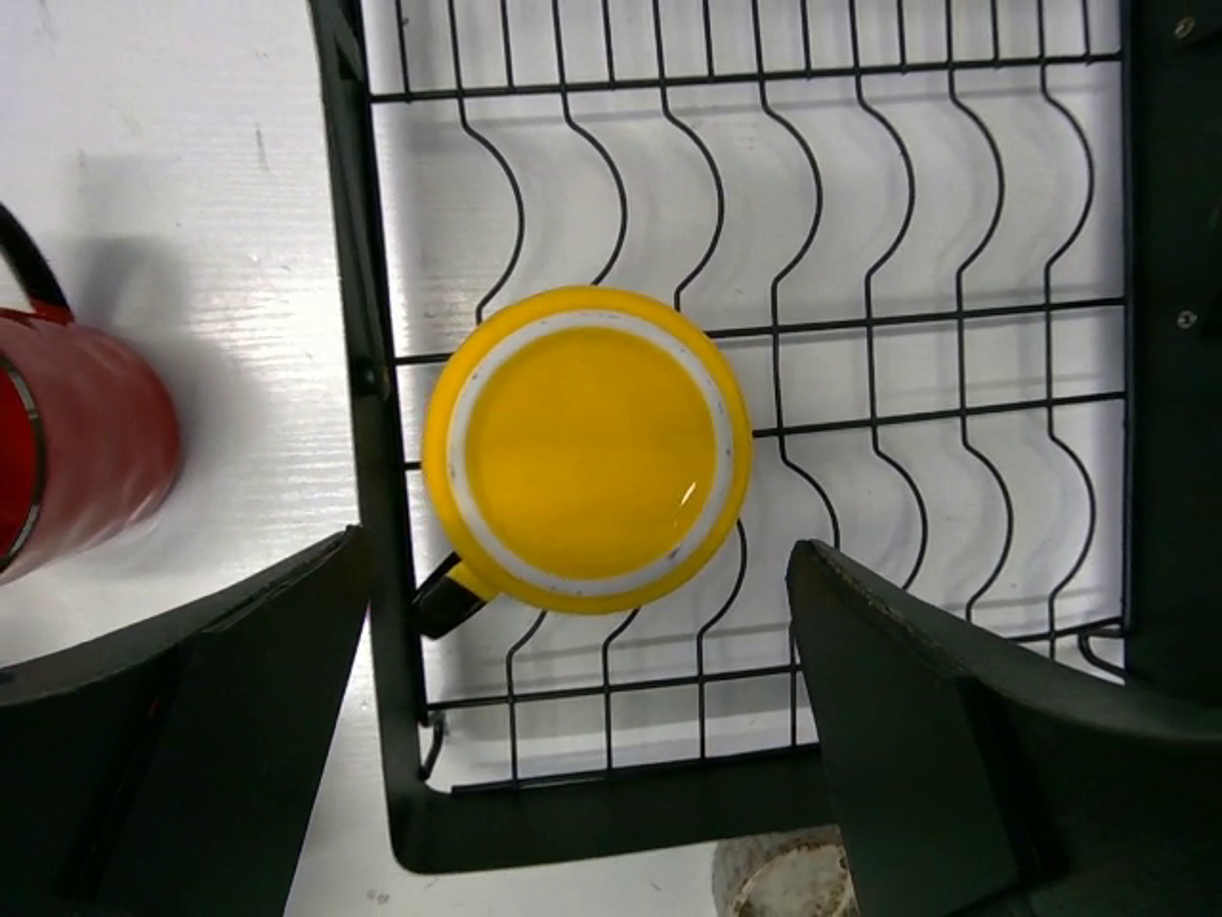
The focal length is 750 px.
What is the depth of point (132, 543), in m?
0.28
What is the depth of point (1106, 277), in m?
0.30
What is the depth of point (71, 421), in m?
0.21
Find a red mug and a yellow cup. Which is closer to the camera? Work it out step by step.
Red mug: pixel (77, 449), depth ≈ 21.2 cm
Yellow cup: pixel (583, 440), depth ≈ 18.5 cm
Depths: 18.5 < 21.2
Answer: yellow cup
